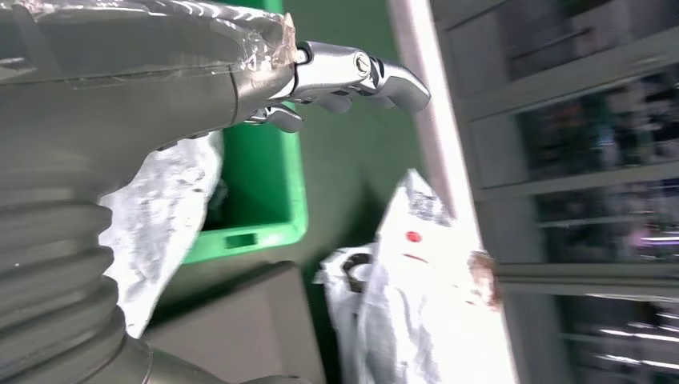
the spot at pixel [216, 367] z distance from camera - 26.6 cm
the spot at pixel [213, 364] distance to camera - 26.4 cm
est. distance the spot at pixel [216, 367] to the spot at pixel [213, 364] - 0.4 cm
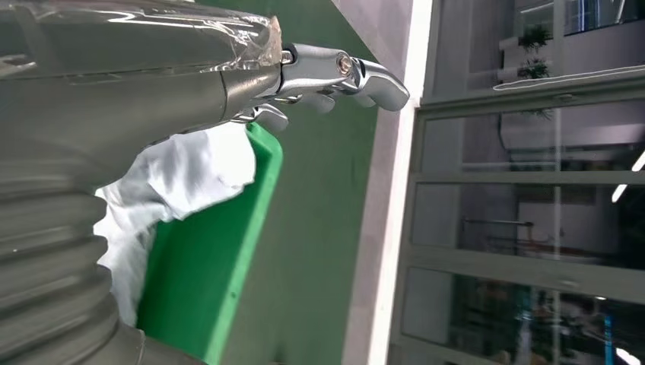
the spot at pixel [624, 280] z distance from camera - 147.5 cm
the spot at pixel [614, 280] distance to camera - 149.3 cm
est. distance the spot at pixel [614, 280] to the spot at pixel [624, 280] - 3.4 cm
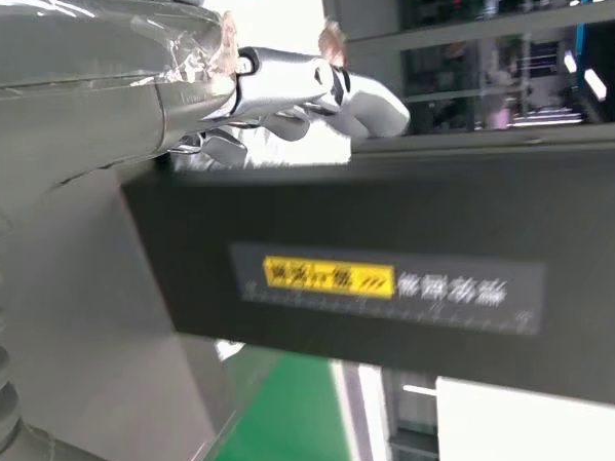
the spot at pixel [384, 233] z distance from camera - 24.0 cm
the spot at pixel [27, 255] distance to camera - 26.3 cm
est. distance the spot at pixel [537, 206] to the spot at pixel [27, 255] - 28.3 cm
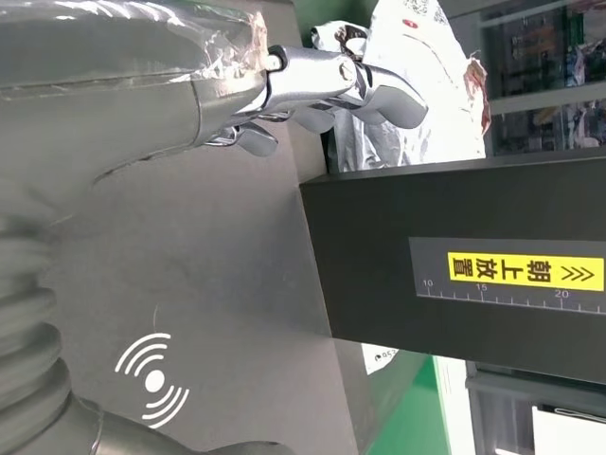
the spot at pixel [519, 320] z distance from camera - 24.8 cm
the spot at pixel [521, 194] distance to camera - 22.5 cm
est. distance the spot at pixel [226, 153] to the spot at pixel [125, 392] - 14.5 cm
